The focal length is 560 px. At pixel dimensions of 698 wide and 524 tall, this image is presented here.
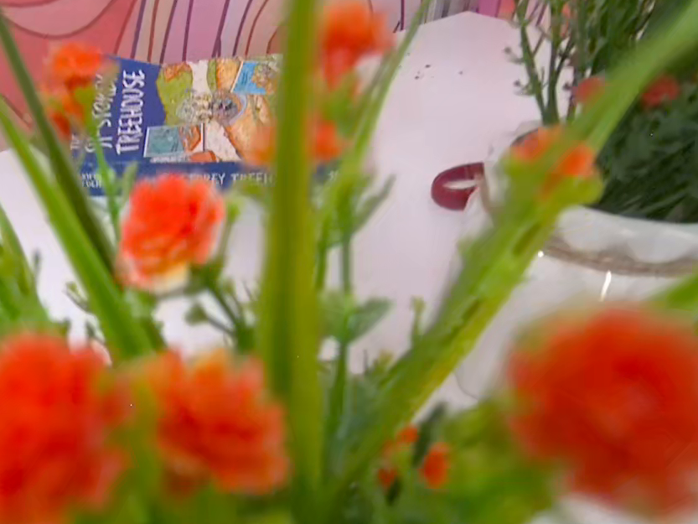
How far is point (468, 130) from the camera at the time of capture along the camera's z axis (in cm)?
46.4

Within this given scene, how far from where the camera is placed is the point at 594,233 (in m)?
0.21

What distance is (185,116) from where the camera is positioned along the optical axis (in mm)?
403

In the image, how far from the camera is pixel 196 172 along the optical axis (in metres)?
0.35

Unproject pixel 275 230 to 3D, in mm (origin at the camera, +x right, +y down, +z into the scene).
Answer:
(-7, -3, 52)

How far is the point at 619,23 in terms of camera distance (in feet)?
0.70

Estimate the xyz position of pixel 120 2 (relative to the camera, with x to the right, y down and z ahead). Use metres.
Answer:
(-0.201, -0.212, 0.493)

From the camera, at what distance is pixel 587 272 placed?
21.4 cm

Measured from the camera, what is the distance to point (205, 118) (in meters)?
0.40

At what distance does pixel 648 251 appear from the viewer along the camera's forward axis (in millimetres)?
207

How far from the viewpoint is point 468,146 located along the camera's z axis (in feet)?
1.46
